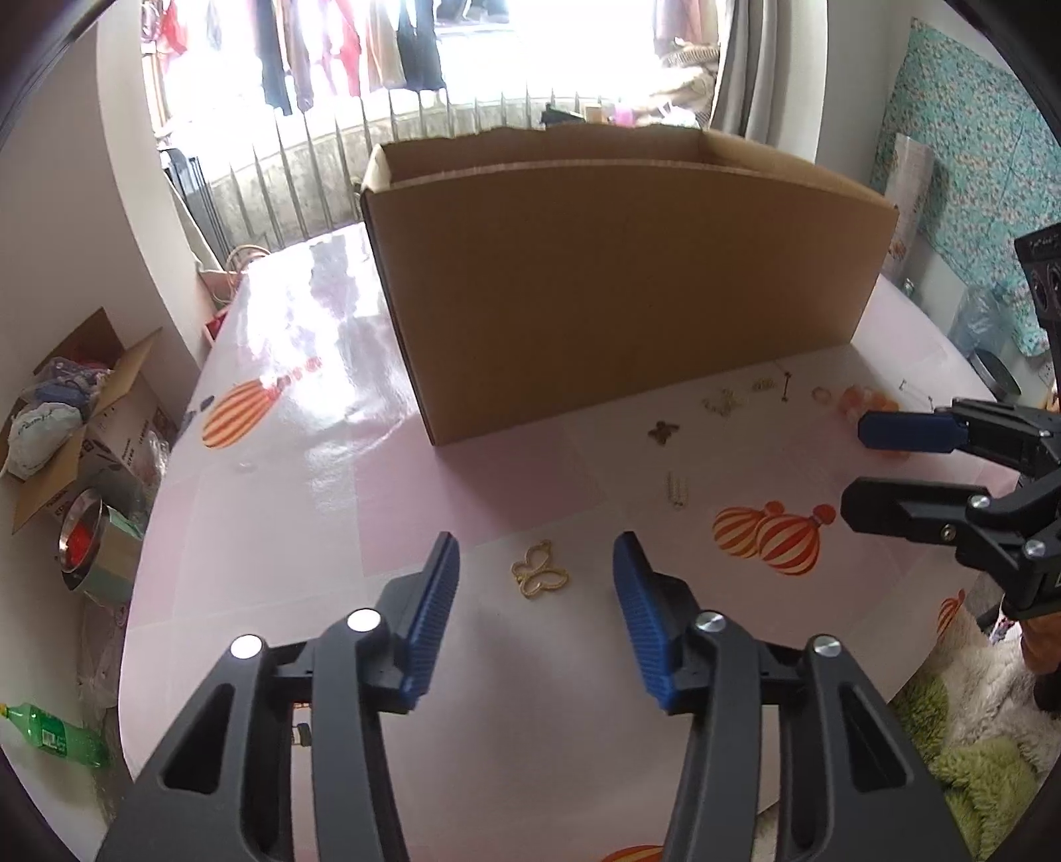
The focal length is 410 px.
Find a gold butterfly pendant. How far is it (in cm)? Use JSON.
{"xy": [539, 571], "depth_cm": 13.0}
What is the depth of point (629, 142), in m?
0.257
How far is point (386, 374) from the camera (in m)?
0.203
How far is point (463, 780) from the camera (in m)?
0.086
